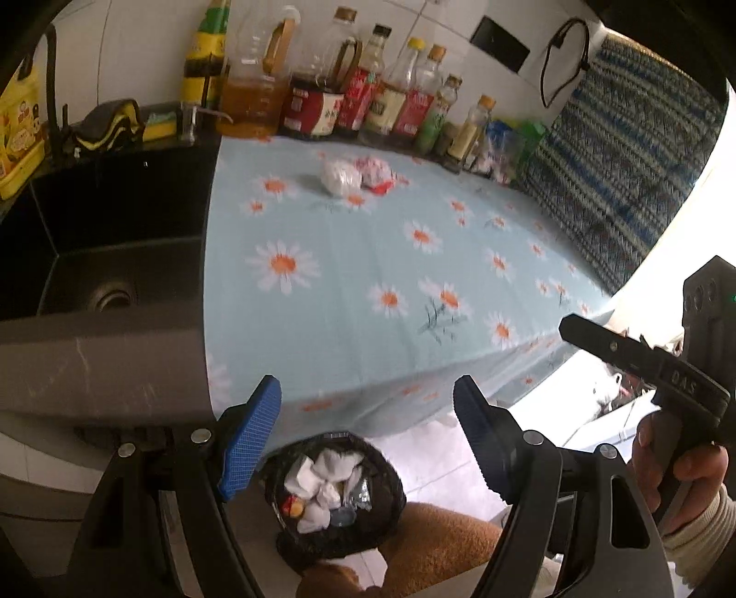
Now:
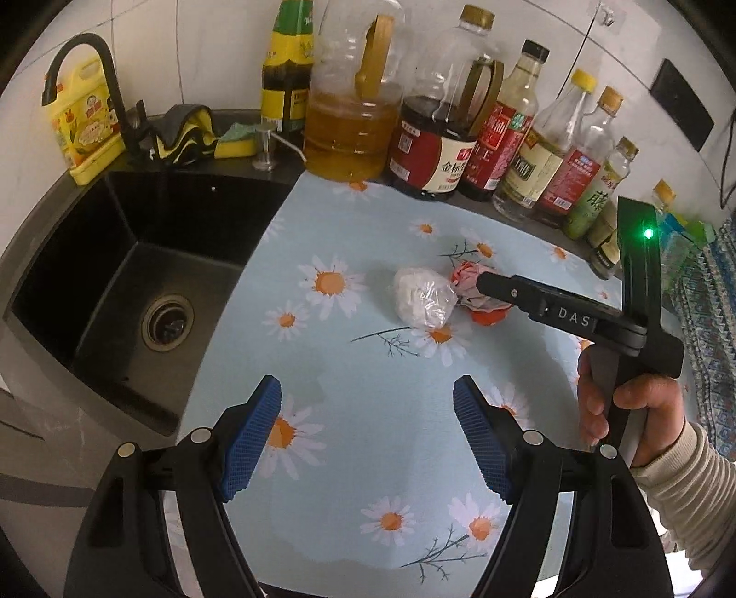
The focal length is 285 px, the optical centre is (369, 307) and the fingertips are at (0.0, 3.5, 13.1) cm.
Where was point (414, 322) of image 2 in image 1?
[340, 192]
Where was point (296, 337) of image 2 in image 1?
[267, 213]
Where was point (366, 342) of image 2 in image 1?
[314, 207]
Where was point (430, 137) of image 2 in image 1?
[315, 96]
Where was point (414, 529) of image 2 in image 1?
[407, 302]
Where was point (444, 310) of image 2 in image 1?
[355, 184]
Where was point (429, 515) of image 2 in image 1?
[411, 291]
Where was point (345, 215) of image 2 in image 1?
[265, 154]
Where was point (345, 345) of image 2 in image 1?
[302, 211]
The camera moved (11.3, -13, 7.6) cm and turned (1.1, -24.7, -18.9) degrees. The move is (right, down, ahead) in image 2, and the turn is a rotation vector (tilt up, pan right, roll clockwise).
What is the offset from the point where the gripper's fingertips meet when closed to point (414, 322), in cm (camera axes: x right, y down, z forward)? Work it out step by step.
Same point in image 1: (340, 192)
Lens distortion: too large to triangulate
Depth by eye: about 22.7 cm
Right of the camera = (x - centre x) * depth / focal length = (414 - 369) * 22.7 / 285 = 3.6 cm
Down from the camera = (y - centre y) * depth / focal length = (322 - 307) * 22.7 / 285 = 1.2 cm
Offset = (right, down, depth) - fingertips = (3.6, 1.2, 22.7) - (0.0, 3.5, 13.1) = (3.6, -2.3, 9.6) cm
Between the fingers? no
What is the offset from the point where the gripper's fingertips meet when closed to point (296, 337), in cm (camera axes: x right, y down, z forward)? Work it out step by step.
Same point in image 1: (267, 213)
Lens distortion: small
Corrected for the turn = (267, 213) rotated by (-1.1, 24.7, 18.9) degrees = (425, 215)
Disparity in x = 425 - 296 = 129 px
Pixels from centre = 425 - 369 = 56 px
Depth = (focal length * move right - pixels from centre * move ahead) / disparity = (285 * 11.3 - 56 * 7.6) / 129 = (3220.5 - 425.6) / 129 = 2794.9 / 129 = 21.7 cm
Right of the camera: about -5.7 cm
Down from the camera: about 2.4 cm
Offset = (right, down, depth) - fingertips = (-5.7, 2.4, 21.7) - (0.0, 3.5, 13.1) = (-5.7, -1.1, 8.6) cm
Between the fingers? no
